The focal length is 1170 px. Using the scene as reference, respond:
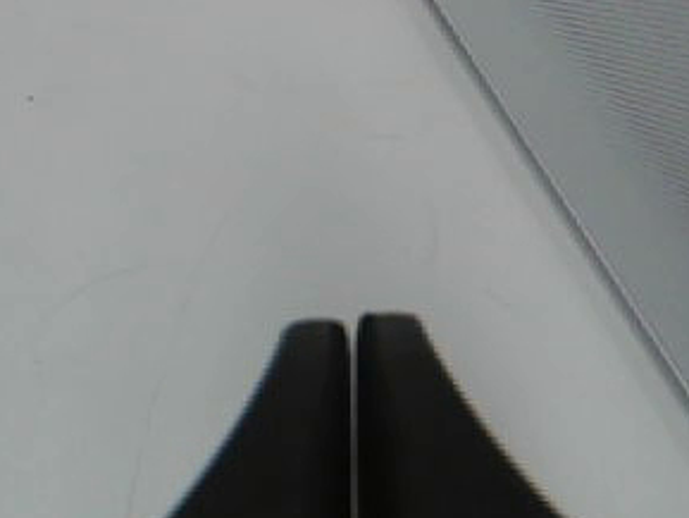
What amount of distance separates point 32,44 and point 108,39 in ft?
0.089

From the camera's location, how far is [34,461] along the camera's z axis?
35.4 centimetres

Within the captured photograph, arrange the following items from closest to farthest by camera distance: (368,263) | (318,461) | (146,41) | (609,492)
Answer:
(318,461), (609,492), (368,263), (146,41)

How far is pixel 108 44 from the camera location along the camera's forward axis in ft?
1.393

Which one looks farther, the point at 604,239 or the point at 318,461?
the point at 604,239

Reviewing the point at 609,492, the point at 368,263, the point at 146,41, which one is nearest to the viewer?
the point at 609,492

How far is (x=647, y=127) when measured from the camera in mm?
329

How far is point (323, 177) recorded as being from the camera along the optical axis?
1.326 feet

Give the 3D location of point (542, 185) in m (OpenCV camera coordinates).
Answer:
(0.069, -0.026, 0.409)

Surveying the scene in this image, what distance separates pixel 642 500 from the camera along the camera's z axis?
36.1 cm

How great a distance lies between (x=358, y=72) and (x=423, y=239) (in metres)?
0.072

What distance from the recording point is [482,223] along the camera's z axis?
1.315 ft

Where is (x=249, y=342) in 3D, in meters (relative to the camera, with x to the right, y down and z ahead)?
(-0.030, 0.026, 0.376)

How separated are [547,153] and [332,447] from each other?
0.308 meters

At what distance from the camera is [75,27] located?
42.7 centimetres

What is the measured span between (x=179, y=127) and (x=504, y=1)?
0.121 m

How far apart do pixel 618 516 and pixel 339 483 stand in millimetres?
277

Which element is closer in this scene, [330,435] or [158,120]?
[330,435]

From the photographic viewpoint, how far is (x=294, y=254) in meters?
0.390

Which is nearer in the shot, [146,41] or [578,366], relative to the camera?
[578,366]

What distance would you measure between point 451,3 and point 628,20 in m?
0.110

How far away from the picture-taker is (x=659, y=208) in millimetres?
341

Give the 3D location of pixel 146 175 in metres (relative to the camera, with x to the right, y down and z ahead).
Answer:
(-0.067, -0.029, 0.400)
